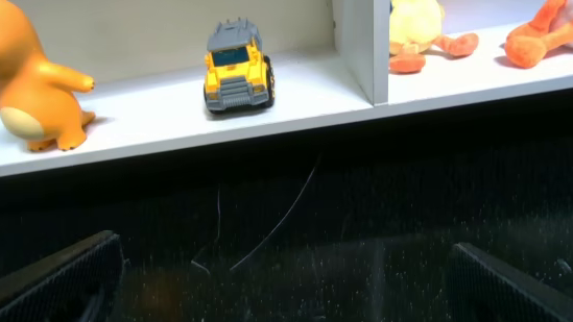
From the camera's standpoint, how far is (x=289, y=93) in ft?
1.09

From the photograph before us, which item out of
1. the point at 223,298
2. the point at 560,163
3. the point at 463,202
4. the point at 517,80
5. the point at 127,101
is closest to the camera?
the point at 223,298

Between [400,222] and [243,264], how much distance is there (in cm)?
14.2

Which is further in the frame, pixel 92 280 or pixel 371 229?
pixel 371 229

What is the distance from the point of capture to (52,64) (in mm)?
282

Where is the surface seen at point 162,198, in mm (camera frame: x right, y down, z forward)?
(-143, 43, 380)

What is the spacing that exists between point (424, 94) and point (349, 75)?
0.09 meters

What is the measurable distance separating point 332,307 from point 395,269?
5.9cm

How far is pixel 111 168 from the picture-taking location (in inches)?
17.79

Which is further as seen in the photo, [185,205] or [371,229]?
[185,205]

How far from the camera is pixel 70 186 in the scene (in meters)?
0.43

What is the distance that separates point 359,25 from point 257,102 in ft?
0.36

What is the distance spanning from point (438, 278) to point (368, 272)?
50 millimetres

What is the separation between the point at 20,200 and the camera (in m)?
0.42

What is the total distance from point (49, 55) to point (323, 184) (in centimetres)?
39.9

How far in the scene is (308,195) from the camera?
1.151ft

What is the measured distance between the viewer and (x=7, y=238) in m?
0.36

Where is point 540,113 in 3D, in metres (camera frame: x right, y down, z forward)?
(0.296, -0.056, 0.411)

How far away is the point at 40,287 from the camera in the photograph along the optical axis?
6.6 centimetres

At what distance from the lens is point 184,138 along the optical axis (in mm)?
295

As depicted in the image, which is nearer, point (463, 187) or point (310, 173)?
point (463, 187)

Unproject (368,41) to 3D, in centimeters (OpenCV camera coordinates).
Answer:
(6.5, -9.5, 26.9)

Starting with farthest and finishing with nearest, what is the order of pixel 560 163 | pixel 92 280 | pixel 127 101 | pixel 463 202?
pixel 127 101 > pixel 560 163 > pixel 463 202 > pixel 92 280
